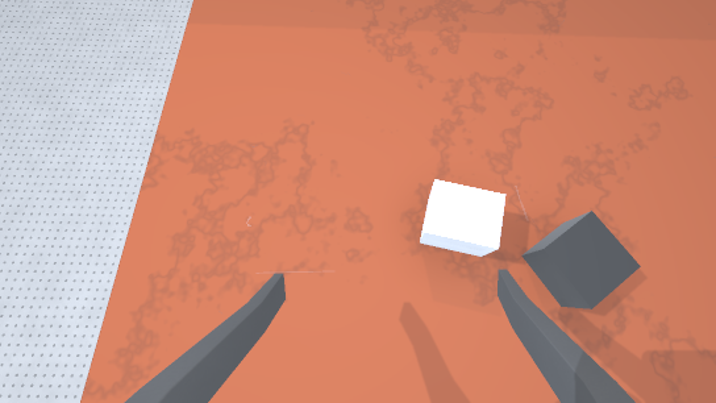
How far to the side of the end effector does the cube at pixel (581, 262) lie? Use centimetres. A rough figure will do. 12 cm right, more or less.
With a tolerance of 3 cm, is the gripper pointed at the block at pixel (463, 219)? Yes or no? no
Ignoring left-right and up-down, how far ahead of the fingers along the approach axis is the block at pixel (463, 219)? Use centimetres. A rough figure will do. Roughly 7 cm ahead of the tips.
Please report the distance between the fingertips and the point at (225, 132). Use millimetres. It's 221 mm.
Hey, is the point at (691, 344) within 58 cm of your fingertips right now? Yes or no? yes
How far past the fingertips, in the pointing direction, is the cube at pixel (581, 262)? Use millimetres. 65 mm.
